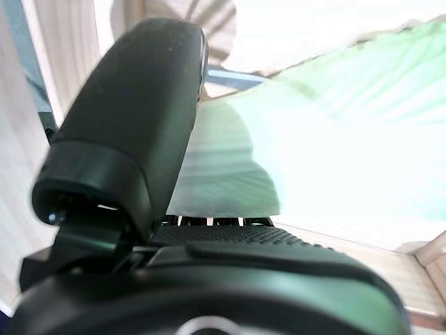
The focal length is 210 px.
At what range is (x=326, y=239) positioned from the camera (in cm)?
23.6

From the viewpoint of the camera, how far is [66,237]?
0.051 metres
